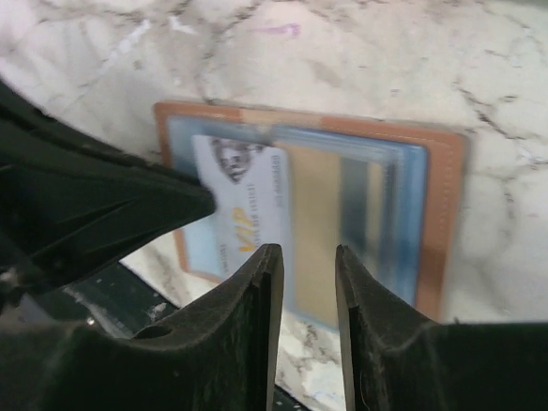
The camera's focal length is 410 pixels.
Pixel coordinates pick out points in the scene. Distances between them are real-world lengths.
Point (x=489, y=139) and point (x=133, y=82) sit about 0.191 m from each other.
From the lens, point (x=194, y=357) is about 0.054 m away.
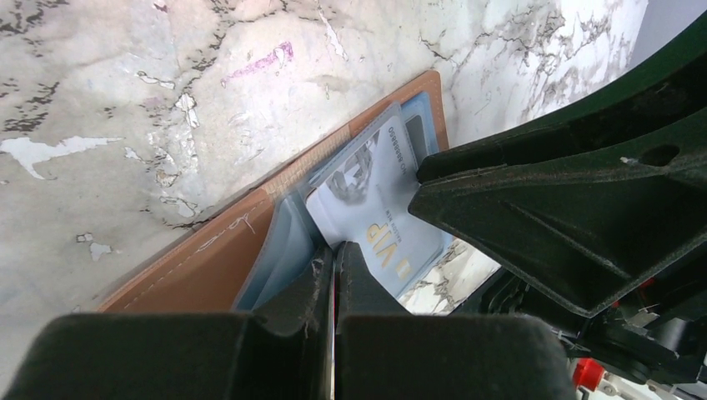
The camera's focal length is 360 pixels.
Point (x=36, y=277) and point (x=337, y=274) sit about 0.075 m from each other.
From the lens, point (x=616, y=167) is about 0.108 m away.
